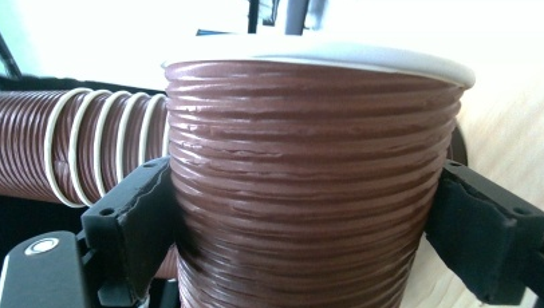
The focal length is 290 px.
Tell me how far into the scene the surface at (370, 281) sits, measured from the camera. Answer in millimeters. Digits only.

69

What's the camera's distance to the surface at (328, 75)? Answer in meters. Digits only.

0.053

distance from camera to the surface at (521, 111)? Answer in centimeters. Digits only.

15.8

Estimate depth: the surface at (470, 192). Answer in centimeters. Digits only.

7.3

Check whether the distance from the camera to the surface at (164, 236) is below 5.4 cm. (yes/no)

no

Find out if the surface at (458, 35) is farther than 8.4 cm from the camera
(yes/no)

yes

